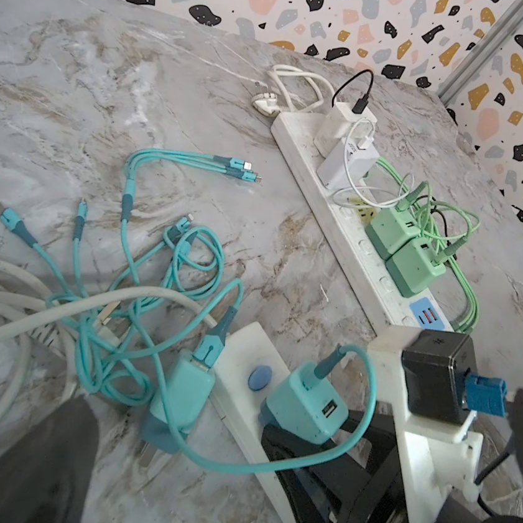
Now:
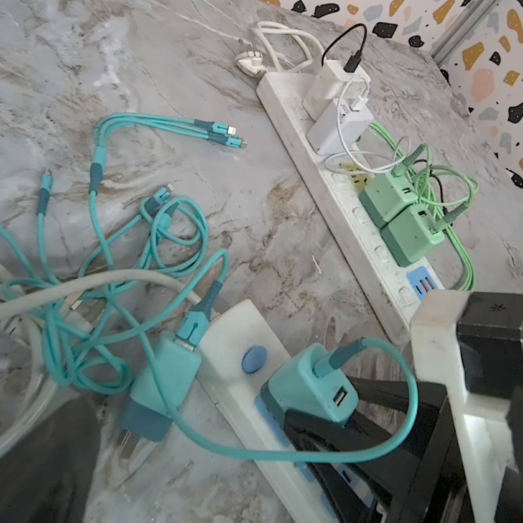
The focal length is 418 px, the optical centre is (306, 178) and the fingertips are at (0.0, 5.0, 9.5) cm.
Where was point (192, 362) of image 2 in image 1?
[207, 382]
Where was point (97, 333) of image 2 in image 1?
[123, 347]
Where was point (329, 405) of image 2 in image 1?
[319, 417]
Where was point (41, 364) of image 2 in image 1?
[74, 373]
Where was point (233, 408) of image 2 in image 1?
[239, 424]
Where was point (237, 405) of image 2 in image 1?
[243, 422]
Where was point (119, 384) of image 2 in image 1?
[141, 397]
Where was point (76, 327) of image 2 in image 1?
[106, 341]
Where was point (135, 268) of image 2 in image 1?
[158, 287]
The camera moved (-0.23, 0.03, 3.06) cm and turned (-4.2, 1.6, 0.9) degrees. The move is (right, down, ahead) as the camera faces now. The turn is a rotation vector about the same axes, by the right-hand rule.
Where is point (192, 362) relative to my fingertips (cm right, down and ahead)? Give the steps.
In image 1: (207, 382)
Lens distortion: small, but non-square pixels can throw off triangulation
Depth by eye ≈ 23.2 cm
Right of the camera ≈ -6.3 cm
Down from the camera ≈ 9.5 cm
From the fingertips = (right, down, depth) - fingertips = (-6.3, 9.5, 23.2) - (0.0, 5.0, 9.5) = (-6.3, 4.5, 13.7) cm
Between the fingers? no
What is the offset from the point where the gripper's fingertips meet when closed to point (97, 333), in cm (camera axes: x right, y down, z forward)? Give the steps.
In image 1: (123, 347)
Lens distortion: small
With the camera's turn undone = (123, 347) rotated by (4.2, -1.6, -0.9) degrees = (116, 317)
Parallax in x = 116 - 97 = 19 px
Pixels from centre = 116 - 306 = -190 px
Depth = (focal length * move right - pixels from centre * move ahead) / parallax = (418 * (-0.23) - (-190) * 3.06) / 19 = (-96.14 - (-581.4)) / 19 = 485.26 / 19 = 25.5 cm
Right of the camera ≈ -12.7 cm
Down from the camera ≈ 8.8 cm
From the fingertips = (right, down, depth) - fingertips = (-12.7, 8.8, 25.5) - (0.0, 5.0, 9.5) = (-12.7, 3.8, 16.0) cm
Between the fingers? no
